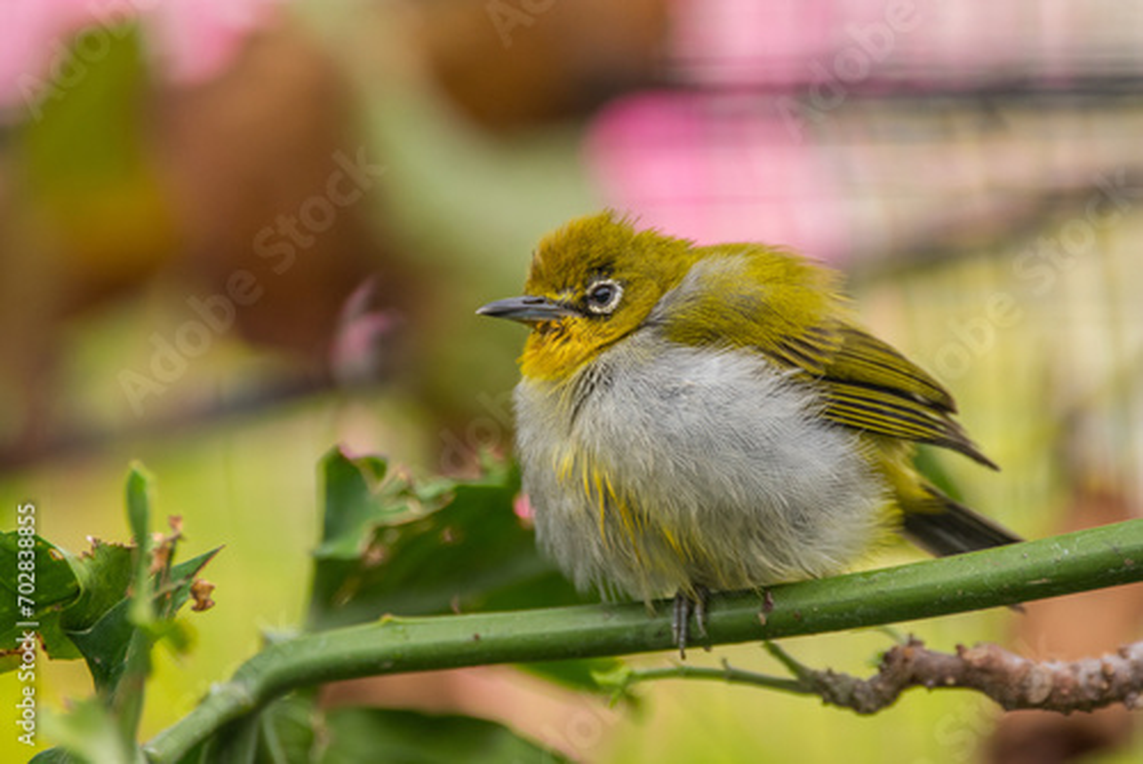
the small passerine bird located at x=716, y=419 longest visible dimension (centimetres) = 9.6
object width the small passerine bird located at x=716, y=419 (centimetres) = 6.3
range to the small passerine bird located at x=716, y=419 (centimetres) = 32.4
